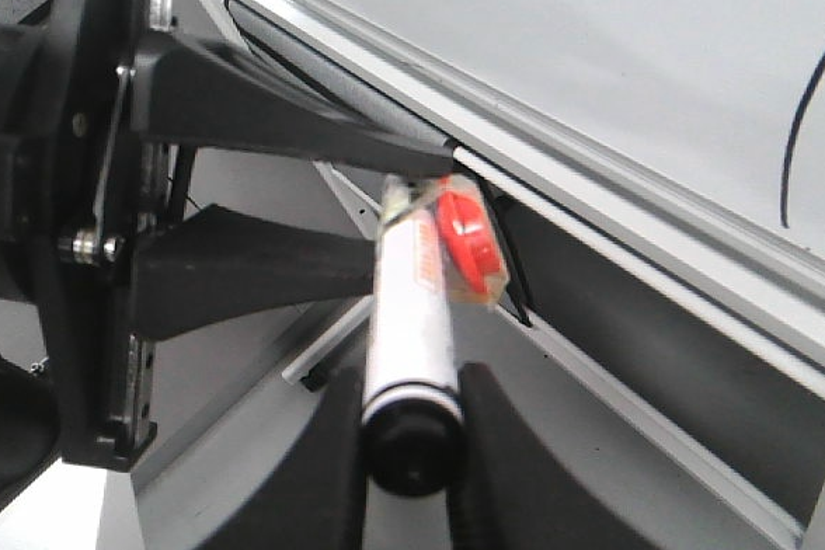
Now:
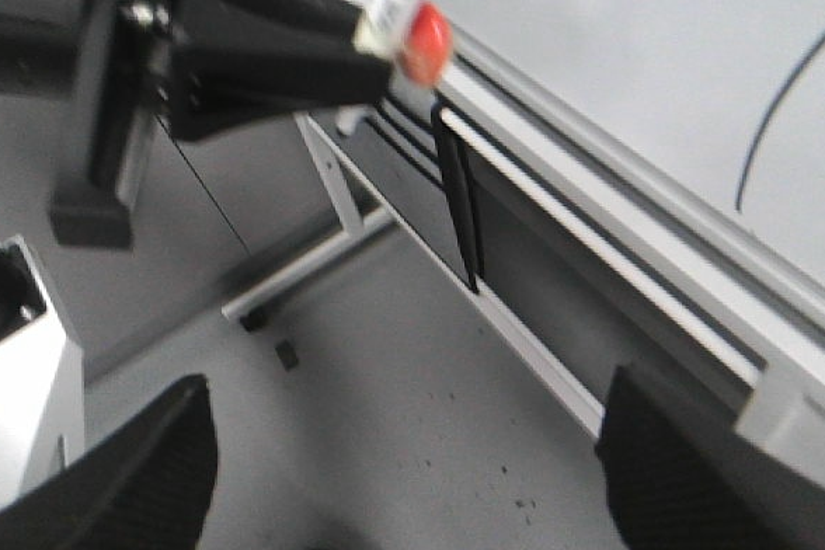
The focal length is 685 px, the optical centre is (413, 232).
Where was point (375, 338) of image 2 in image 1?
hidden
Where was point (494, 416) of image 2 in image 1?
[575, 443]
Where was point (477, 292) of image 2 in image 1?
[530, 324]
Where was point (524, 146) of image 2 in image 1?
[540, 180]
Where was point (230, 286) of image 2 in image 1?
[289, 346]
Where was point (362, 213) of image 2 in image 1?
hidden
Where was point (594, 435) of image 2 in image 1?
[680, 462]
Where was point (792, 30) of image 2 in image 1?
[803, 28]
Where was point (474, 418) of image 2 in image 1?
[555, 449]
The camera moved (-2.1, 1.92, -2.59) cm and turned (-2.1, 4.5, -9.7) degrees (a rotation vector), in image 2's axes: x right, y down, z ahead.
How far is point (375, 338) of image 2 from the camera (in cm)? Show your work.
In image 1: hidden, so can't triangulate
Estimated depth ≈ 127.1 cm
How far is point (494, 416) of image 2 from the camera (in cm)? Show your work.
In image 1: (575, 443)
Lens distortion: small
With the camera's turn undone = (575, 443) rotated by (2.1, -4.5, 9.7) degrees = (483, 432)
Shift in y = 432 − 416 = 16 px
Pixels from centre = 432 − 232 = 200 px
Depth = (focal length × move down − pixels from centre × move ahead) / shift = (685 × 1.92 − 200 × (-2.59)) / 16 = (1315.2 − (-518)) / 16 = 1833.2 / 16 = 114.6 cm
